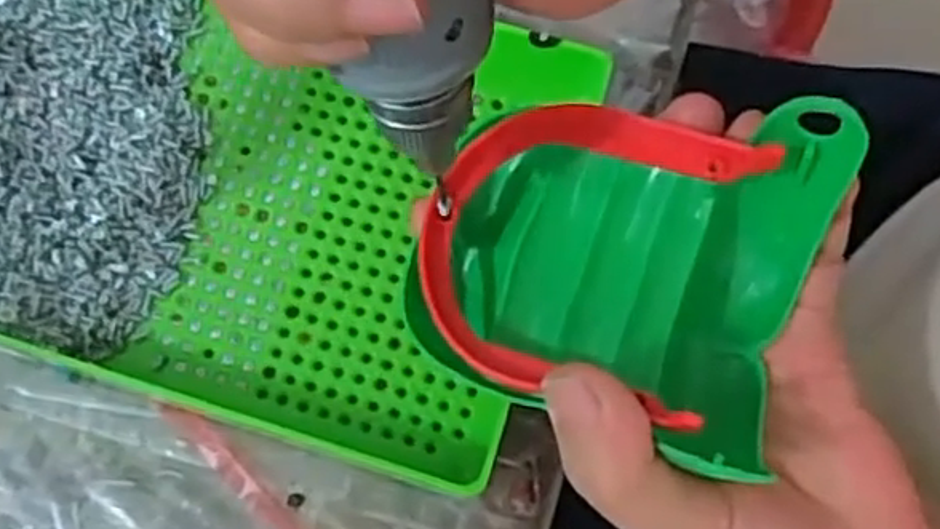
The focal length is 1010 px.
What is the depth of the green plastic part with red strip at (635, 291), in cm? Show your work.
Opposite edges: (404, 291), (803, 291)
Actual span ≈ 10.1 cm
Apparent span = 803 − 404 = 399 px
Distance from the camera = focal length × actual span / apparent span = 1010 × 10.1 / 399 = 25.6 cm
